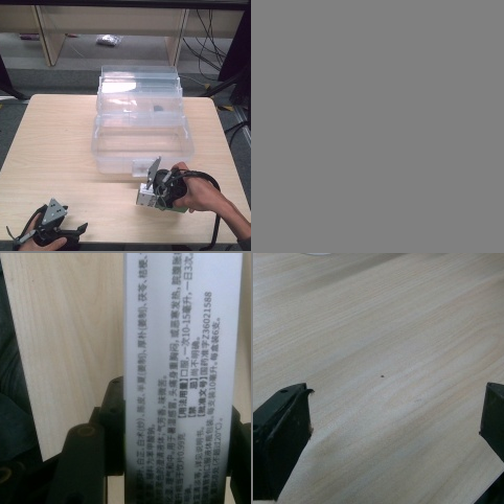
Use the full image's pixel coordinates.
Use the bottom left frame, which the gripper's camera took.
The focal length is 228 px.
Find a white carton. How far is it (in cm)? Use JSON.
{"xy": [183, 373], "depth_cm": 6.3}
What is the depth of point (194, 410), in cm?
6.6
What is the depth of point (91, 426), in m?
0.075
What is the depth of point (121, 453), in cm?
7.7
